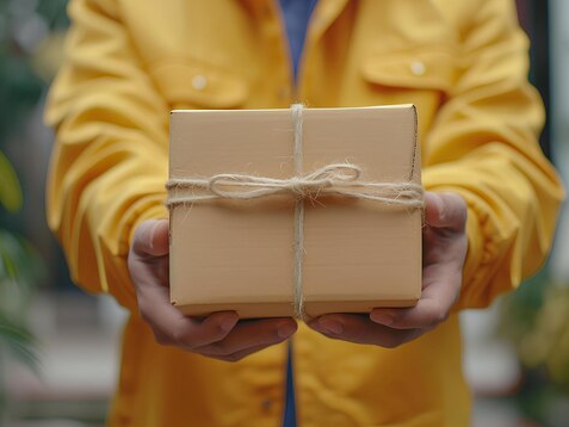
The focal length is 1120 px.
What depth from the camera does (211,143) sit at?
3.77ft

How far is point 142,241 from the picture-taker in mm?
1238

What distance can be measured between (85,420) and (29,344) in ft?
12.7

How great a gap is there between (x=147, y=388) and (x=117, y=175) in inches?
11.9

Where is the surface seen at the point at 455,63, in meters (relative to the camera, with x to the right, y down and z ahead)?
(0.23, -0.20, 1.51)

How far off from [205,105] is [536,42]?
4.65 metres

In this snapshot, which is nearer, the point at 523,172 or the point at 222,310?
the point at 222,310

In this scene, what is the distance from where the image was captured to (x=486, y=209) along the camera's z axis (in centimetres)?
134

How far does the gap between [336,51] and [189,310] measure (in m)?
0.52

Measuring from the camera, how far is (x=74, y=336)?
316 inches

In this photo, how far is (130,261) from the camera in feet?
4.21

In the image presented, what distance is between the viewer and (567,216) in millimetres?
4849

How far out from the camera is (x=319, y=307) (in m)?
1.16

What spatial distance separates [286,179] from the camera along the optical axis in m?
1.14

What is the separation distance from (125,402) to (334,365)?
11.8 inches

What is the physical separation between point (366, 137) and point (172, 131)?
200mm

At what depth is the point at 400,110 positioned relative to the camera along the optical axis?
1150mm

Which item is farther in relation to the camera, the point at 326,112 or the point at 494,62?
the point at 494,62

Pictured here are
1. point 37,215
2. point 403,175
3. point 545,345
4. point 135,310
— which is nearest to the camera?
point 403,175

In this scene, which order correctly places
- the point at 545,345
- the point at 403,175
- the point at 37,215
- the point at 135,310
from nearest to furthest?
the point at 403,175 → the point at 135,310 → the point at 545,345 → the point at 37,215

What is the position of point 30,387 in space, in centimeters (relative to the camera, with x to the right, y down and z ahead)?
(-142, 97, 627)

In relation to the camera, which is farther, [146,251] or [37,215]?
[37,215]

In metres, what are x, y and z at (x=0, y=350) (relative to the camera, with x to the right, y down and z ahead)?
(-0.78, 0.38, 3.09)
